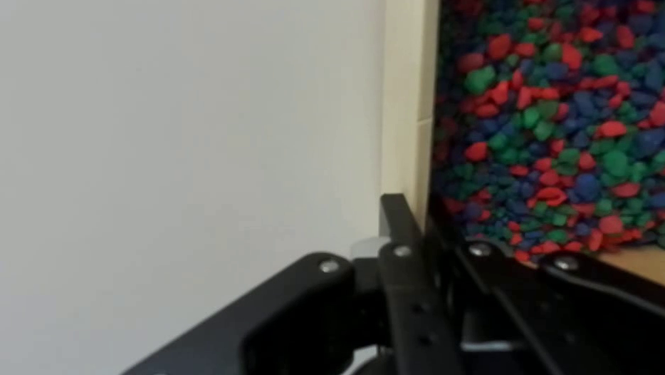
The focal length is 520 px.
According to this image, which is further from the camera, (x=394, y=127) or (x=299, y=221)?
(x=299, y=221)

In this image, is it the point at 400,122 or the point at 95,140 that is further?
the point at 95,140

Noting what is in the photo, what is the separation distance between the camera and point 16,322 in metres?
0.222

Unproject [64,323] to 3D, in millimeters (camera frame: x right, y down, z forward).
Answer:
(-115, 58, 224)

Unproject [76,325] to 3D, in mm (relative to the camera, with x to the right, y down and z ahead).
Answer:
(-110, 59, 225)

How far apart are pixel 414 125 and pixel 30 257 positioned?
6.61 inches

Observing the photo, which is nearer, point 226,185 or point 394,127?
point 394,127

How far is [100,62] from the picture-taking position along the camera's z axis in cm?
19.6

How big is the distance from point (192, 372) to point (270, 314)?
1.9 centimetres

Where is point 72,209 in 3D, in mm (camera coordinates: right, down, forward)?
(-106, 9, 211)

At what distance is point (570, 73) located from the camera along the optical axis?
0.195 metres

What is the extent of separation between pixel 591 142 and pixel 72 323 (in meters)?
0.227

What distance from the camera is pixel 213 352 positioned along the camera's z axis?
9.4 centimetres

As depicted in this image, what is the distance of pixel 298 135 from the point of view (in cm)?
21.1

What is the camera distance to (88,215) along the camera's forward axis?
0.696ft

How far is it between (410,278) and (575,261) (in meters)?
0.040

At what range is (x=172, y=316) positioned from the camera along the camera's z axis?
0.749ft

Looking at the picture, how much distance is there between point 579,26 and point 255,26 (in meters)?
0.120

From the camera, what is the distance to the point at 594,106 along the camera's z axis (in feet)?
0.664

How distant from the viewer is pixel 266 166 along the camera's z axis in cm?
21.4

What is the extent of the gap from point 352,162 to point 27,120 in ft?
0.423
